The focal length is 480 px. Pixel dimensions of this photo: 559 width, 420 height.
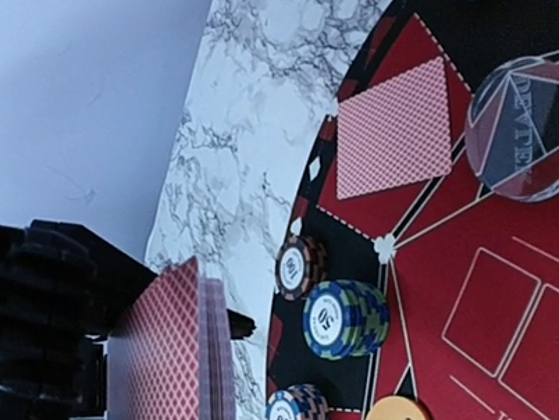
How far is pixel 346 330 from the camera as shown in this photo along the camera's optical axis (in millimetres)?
229

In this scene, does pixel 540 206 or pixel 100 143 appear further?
pixel 100 143

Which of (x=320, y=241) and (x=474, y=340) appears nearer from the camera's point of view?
(x=474, y=340)

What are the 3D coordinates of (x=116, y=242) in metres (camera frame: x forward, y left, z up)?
(0.683, 0.242, -0.048)

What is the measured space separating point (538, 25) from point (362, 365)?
7.62 inches

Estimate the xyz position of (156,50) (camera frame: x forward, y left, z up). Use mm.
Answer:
(583, 155, 207)

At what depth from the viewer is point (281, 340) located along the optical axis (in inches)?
12.70

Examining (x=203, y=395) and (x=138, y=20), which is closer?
(x=203, y=395)

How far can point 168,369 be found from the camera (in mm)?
114

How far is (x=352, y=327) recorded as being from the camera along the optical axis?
22.8 centimetres

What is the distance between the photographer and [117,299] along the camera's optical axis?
0.495ft

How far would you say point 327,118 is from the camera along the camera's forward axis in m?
0.32

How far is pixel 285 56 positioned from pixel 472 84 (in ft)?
0.64

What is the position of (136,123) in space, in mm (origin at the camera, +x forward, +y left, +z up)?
(616, 189, 117)

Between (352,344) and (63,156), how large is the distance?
507 millimetres

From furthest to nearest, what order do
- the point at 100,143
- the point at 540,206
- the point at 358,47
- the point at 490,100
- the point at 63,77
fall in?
the point at 100,143, the point at 63,77, the point at 358,47, the point at 490,100, the point at 540,206

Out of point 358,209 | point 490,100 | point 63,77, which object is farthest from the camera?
point 63,77

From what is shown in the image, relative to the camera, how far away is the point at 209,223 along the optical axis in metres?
0.46

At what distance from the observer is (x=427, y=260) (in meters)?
0.23

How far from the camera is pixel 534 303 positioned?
173 millimetres

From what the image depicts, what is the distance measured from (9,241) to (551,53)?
20.8 centimetres

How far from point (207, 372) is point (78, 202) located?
593mm

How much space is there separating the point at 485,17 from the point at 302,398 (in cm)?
22.7
